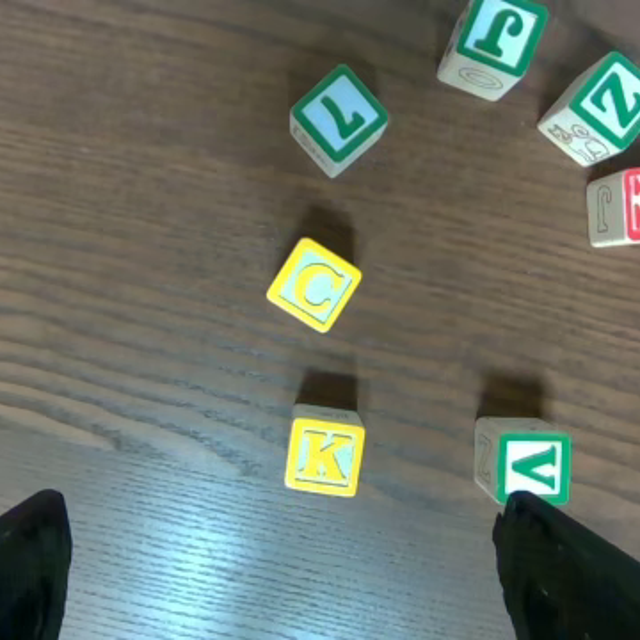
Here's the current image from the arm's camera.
in the cam frame, jaws up or down toward the block near [596, 121]
(1) down
(2) up
2

What's the horizontal offset of the yellow cube near [319, 278] from the tool tip in this view, in mm?
17 millimeters right.

Compute the distance along the gripper's forward axis from the finger tips to the block near [596, 121].
(1) 172 millimeters
(2) 115 millimeters
1

